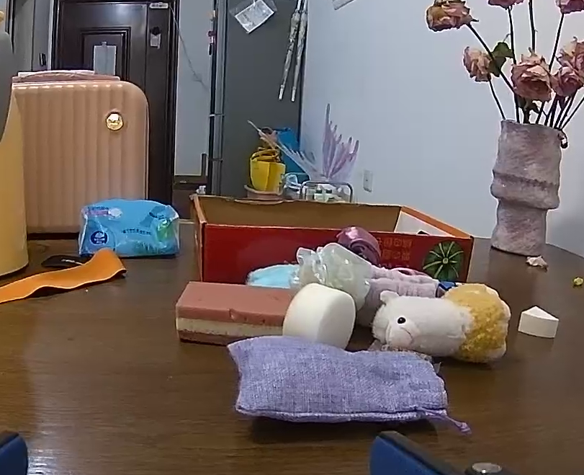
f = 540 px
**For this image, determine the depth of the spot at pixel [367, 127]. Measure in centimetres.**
228.8 centimetres

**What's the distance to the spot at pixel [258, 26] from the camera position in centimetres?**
320.5 centimetres

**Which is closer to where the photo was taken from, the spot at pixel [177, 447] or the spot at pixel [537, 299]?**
the spot at pixel [177, 447]

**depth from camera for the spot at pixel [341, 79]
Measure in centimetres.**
263.1 centimetres

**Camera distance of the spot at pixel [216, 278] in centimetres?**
57.2 centimetres

